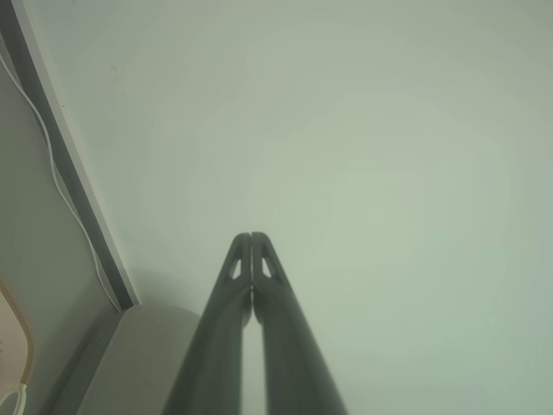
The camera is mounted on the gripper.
Please report the distance between the lens and point (313, 125). Report lengths in cm.
approx. 62.3 cm
Please report the distance between the lens and point (349, 81). Report lengths in cm.
approx. 58.0 cm
Please report the distance between the lens and point (132, 386). Report lengths in cm.
approx. 54.1 cm
Please report the distance between the lens and point (383, 260). Report lengths in cm.
approx. 79.5 cm
Please report the distance between the lens and point (41, 151). Report lengths in cm.
approx. 60.1 cm
Please report the distance between the lens and point (383, 34). Report lengths in cm.
approx. 54.0 cm
